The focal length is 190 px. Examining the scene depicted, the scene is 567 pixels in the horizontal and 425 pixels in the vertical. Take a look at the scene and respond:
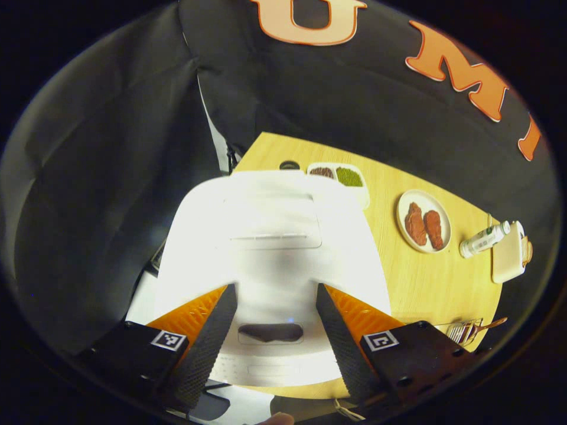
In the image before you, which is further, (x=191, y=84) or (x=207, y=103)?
(x=207, y=103)

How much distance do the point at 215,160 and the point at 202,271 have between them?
0.995m

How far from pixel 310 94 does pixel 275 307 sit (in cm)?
62.3

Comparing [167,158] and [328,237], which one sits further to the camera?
[167,158]

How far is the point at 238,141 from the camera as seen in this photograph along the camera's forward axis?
877 millimetres

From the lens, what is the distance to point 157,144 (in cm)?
53.0

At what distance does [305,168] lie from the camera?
0.478 m

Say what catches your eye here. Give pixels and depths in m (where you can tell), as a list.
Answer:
- cream plate (423, 221): 0.396 m
- white rice cooker (275, 247)
- pale wood-grain table (423, 283): 0.307 m
- divided tray (341, 175): 0.464 m

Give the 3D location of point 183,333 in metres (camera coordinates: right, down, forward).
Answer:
(-0.053, 0.075, 0.072)

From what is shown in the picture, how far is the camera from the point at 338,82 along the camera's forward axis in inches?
15.93

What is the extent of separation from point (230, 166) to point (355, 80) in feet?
3.105

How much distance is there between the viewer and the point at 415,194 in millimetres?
427

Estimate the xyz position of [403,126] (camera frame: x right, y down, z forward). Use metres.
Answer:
(0.367, -0.297, 0.430)

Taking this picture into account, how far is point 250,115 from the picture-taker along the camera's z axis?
67.5 cm

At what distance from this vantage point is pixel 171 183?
69.8cm

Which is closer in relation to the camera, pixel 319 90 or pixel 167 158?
pixel 319 90

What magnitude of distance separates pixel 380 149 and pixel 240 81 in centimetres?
57.3

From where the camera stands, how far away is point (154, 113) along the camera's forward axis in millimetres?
442
